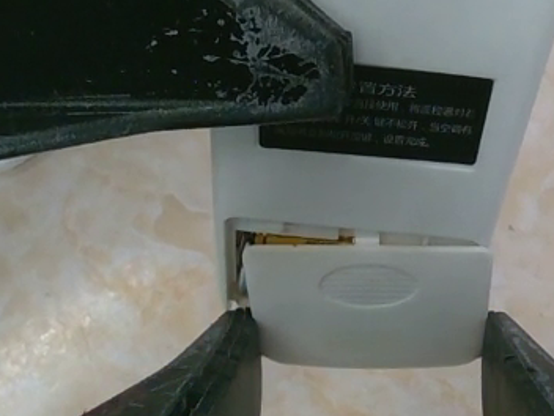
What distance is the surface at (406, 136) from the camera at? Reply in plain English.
Along the camera's viewing axis, the surface at (406, 136) is 10.9 cm out.
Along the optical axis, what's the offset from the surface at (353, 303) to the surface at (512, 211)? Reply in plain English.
Depth-wise, the surface at (512, 211) exceeds the surface at (353, 303) by 27.6 cm.
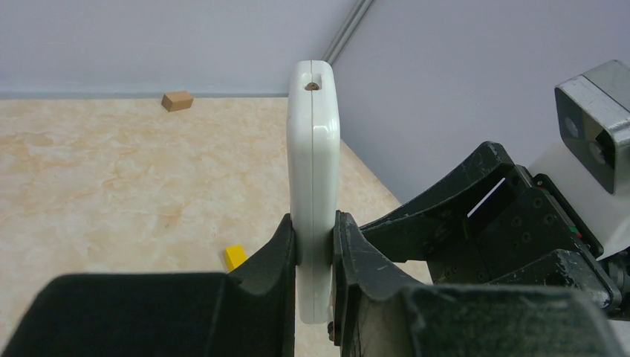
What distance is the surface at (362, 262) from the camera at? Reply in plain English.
Along the camera's viewing axis, the surface at (362, 262) is 9.6 cm out.
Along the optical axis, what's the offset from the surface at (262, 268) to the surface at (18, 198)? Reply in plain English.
Depth-wise, the surface at (18, 198) exceeds the surface at (262, 268) by 27.5 cm.
